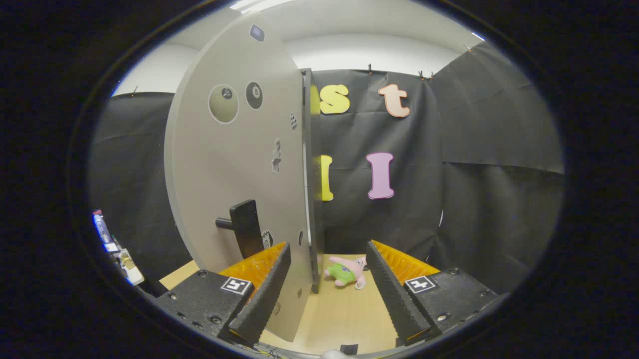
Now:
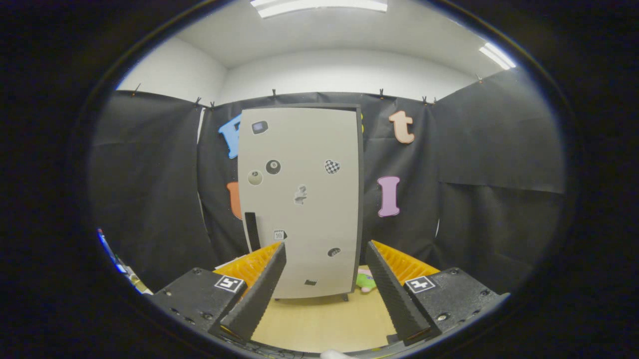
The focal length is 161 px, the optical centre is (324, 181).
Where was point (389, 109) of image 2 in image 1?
[378, 83]
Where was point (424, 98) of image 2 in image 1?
[420, 73]
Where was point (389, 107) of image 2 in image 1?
[378, 81]
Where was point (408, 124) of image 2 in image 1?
[402, 98]
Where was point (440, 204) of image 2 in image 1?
[443, 189]
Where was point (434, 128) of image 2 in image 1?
[433, 104]
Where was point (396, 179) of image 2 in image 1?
[389, 156]
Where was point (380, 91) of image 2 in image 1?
[368, 67]
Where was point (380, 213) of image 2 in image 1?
[370, 195]
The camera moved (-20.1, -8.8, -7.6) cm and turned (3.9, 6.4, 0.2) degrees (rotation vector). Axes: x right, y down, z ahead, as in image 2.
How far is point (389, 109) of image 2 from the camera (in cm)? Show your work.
Match in image 1: (378, 83)
Lens distortion: too large to triangulate
Depth ~ 98.1 cm
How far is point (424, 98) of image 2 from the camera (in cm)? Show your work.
Match in image 1: (420, 73)
Lens distortion: too large to triangulate
Depth ~ 94.4 cm
